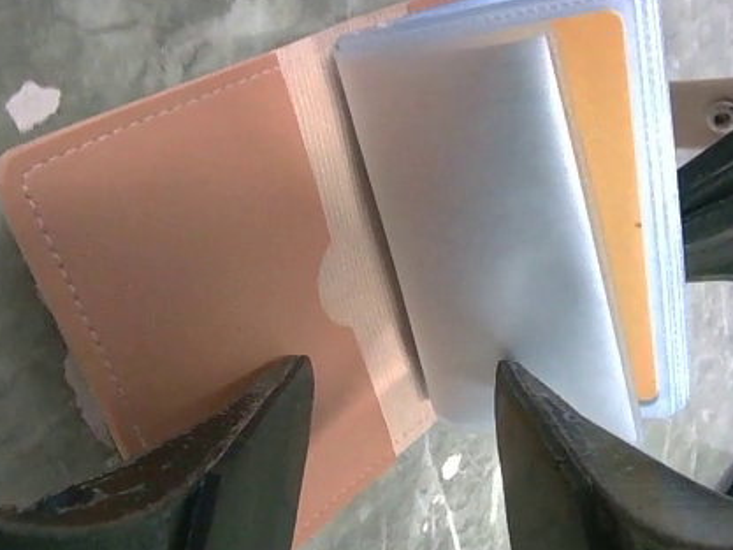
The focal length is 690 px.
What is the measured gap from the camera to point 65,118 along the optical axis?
119 millimetres

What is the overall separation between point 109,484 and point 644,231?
4.11 inches

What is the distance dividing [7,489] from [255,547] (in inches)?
1.89

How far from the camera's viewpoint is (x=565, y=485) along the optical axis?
8.2cm

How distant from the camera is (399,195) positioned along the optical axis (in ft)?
0.485

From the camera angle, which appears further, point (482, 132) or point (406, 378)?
point (406, 378)

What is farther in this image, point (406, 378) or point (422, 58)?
point (406, 378)

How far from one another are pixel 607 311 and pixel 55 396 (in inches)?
4.14

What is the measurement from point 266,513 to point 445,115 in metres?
0.080

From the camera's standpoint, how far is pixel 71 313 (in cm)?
11.7

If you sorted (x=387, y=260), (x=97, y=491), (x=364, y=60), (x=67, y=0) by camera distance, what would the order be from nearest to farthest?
(x=97, y=491) → (x=67, y=0) → (x=364, y=60) → (x=387, y=260)

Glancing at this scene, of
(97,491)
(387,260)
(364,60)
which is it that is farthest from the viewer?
(387,260)

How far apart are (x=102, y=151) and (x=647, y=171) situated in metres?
0.098

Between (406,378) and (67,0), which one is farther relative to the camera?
(406,378)

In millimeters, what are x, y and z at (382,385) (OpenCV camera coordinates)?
(4, 27, 165)

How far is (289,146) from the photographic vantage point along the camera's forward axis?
14.1 centimetres

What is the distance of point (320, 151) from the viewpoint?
14.6cm

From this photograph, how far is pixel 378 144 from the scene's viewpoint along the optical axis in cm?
14.6

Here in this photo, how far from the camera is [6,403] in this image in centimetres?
11.7

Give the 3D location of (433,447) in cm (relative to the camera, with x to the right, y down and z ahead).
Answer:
(1.9, 4.8, 19.2)

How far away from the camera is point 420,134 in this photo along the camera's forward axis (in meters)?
0.139

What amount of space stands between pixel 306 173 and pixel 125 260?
41 millimetres

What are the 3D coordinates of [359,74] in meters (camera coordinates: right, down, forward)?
(-0.001, -0.041, 0.142)
